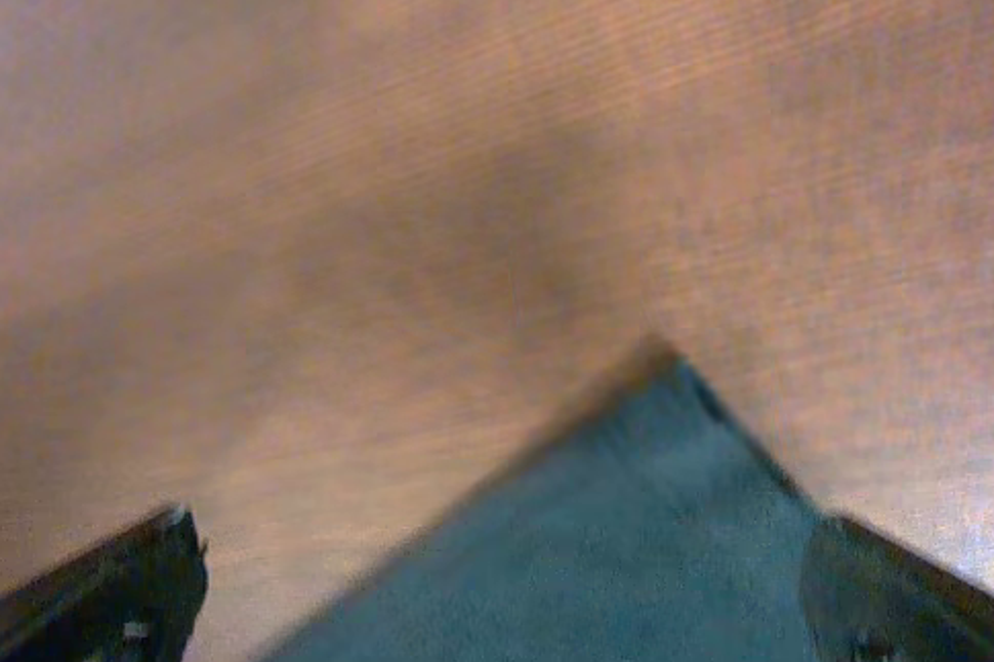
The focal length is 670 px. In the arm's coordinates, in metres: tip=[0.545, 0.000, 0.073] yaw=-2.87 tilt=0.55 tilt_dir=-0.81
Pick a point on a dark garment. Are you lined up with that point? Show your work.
Dark garment: at (615, 566)
Spot straight below the gripper: (589, 452)
Offset right in the picture ≈ 0.007 m
Offset up in the picture ≈ -0.028 m
Picture right, in the arm's axes = (cos(yaw), sin(yaw)) = (cos(-2.87), sin(-2.87)) = (-0.963, -0.268)
Picture up, in the arm's axes = (-sin(yaw), cos(yaw)) = (0.268, -0.963)
Move = offset right * picture right + offset up * picture up = 0.007 * (-0.963, -0.268) + (-0.028) * (0.268, -0.963) = (-0.014, 0.025) m
New position = tip + move = (0.545, 0.000) + (-0.014, 0.025) = (0.531, 0.025) m
Distance to move = sqrt((-0.014)^2 + 0.025^2) = 0.029 m
Lined up (within 0.02 m)? 0.029 >= 0.02, so no
